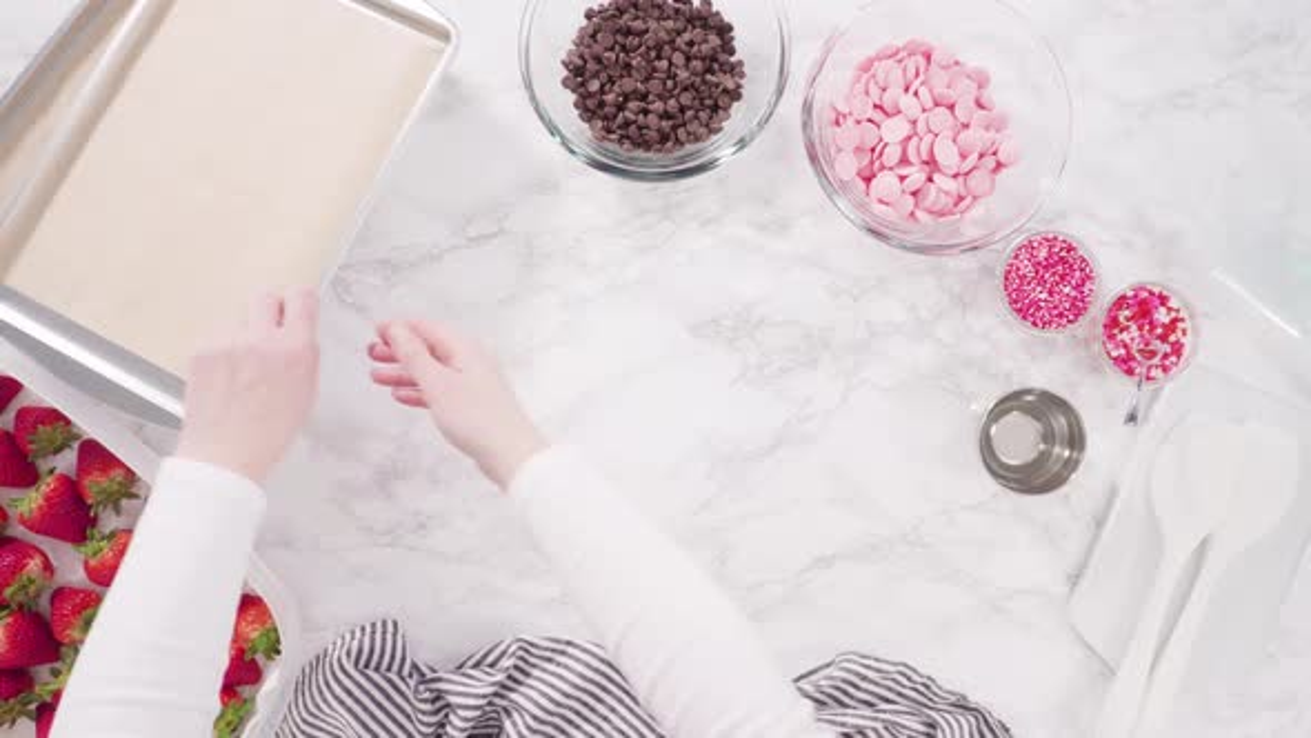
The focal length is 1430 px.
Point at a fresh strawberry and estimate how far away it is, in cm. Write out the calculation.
Pixel: (56, 510)
Edges: (9, 501), (94, 525)
Apparent size = √((94 − 9)² + (525 − 501)²) = 88 px
Real size ≈ 5.0 cm
Depth = focal length × real size / apparent size = 1430 × 5.0 / 88 = 81.2 cm
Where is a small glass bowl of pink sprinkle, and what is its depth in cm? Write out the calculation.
Pixel: (1049, 283)
Edges: (1032, 234), (1067, 332)
Apparent size = √((1067 − 1032)² + (332 − 234)²) = 104 px
Real size ≈ 6.4 cm
Depth = focal length × real size / apparent size = 1430 × 6.4 / 104 = 88.0 cm
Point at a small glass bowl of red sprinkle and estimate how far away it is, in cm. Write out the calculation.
Pixel: (1147, 334)
Edges: (1132, 285), (1163, 383)
Apparent size = √((1163 − 1132)² + (383 − 285)²) = 103 px
Real size ≈ 6.3 cm
Depth = focal length × real size / apparent size = 1430 × 6.3 / 103 = 87.5 cm
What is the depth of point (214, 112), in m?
0.768
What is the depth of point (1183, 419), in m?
0.893
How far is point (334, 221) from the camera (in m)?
0.766
